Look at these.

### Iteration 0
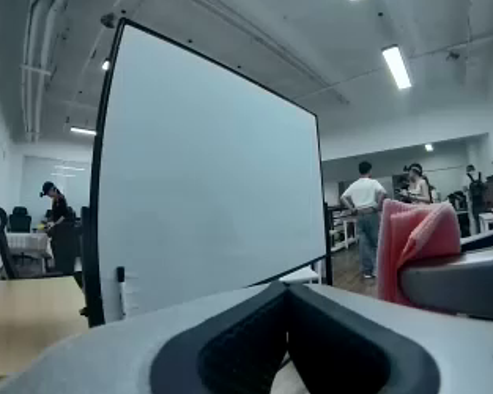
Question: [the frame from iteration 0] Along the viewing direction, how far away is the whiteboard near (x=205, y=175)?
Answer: about 0.82 m

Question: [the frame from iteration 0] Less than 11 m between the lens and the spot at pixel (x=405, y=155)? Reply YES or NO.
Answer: YES


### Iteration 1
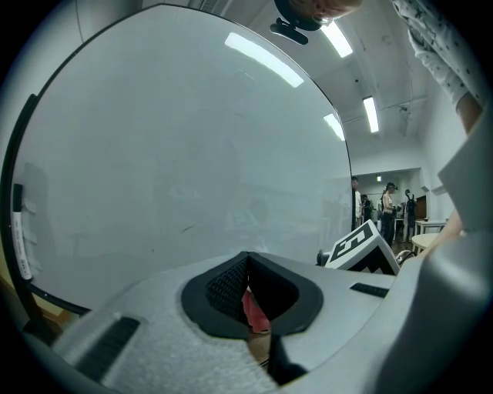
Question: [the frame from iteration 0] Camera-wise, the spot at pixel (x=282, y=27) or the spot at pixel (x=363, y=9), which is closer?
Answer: the spot at pixel (x=363, y=9)

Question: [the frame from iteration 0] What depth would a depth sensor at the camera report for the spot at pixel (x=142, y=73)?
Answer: about 0.66 m


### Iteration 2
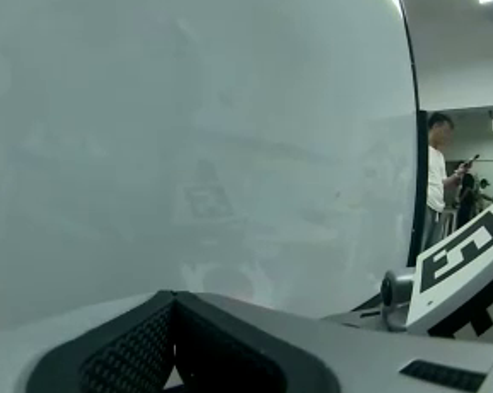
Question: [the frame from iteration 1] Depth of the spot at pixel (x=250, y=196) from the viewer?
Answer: about 0.18 m

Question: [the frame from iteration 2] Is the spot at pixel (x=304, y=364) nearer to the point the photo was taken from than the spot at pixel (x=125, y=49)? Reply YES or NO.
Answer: YES

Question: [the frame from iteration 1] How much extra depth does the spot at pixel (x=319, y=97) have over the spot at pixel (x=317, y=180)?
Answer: about 0.13 m

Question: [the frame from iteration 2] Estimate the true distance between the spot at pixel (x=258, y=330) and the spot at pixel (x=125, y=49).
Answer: about 0.17 m

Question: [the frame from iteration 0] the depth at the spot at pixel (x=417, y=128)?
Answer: about 3.85 m

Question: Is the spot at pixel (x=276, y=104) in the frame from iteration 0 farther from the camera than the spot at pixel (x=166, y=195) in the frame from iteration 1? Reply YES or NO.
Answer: YES

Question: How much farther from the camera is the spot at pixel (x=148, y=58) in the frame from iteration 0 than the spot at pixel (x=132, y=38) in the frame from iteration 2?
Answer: 0.53 m

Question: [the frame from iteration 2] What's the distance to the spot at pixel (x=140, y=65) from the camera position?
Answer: about 0.15 m

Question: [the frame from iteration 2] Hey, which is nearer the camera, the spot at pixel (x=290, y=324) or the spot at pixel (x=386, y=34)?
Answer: the spot at pixel (x=290, y=324)

